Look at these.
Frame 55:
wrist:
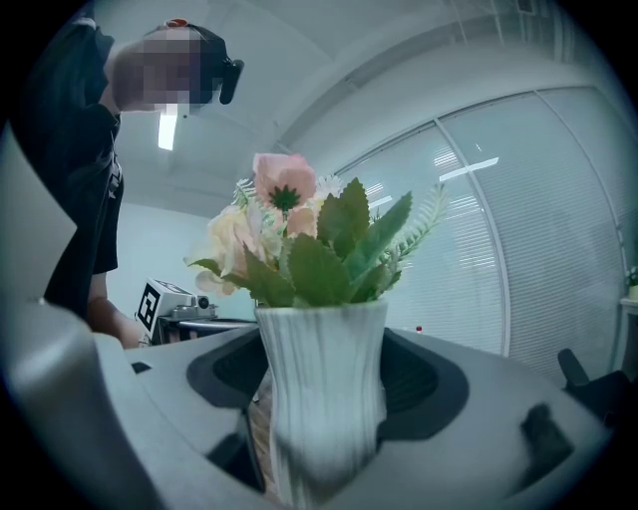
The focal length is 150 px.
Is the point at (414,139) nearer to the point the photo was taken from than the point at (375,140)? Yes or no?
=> Yes
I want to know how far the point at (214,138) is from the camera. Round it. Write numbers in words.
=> One hundred seventy-six centimetres
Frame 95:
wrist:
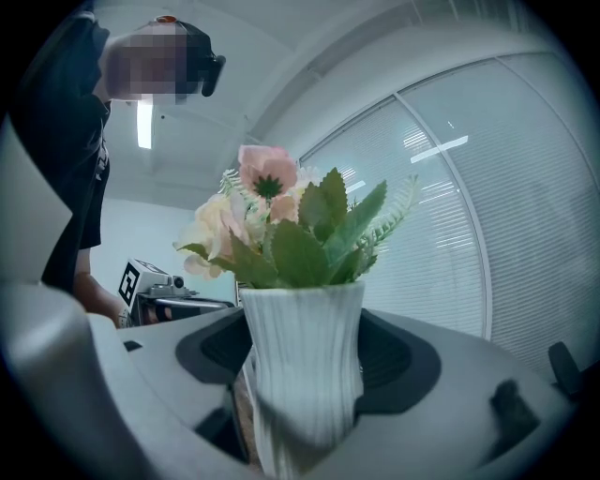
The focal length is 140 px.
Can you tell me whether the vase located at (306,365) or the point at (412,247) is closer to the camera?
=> The vase located at (306,365)
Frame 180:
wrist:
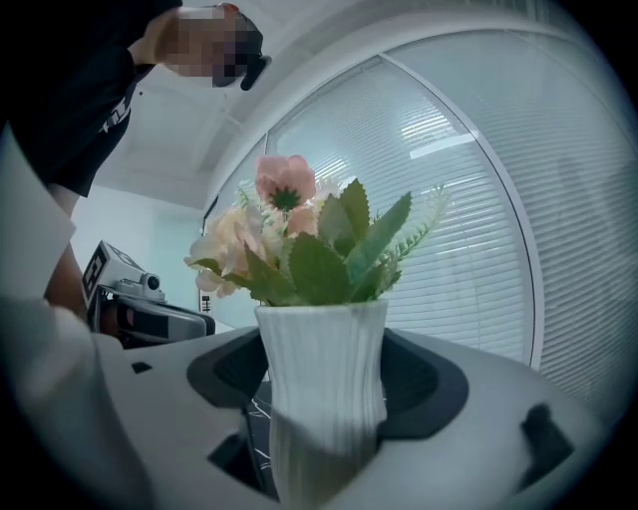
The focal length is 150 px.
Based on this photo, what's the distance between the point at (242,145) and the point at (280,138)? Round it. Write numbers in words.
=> Ninety-four centimetres
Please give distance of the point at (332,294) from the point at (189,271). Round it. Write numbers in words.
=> Two hundred eighty-five centimetres
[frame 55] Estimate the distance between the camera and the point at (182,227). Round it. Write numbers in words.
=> Two hundred eleven centimetres
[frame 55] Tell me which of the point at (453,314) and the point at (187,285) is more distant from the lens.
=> The point at (187,285)
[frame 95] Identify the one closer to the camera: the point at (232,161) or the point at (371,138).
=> The point at (371,138)
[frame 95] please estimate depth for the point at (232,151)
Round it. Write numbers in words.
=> Two hundred twenty centimetres
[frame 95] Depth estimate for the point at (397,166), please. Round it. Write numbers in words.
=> Seventy-three centimetres
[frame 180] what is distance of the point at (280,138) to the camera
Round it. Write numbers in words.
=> Ninety-nine centimetres
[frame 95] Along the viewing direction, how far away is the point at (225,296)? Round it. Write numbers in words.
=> Two hundred thirty-eight centimetres
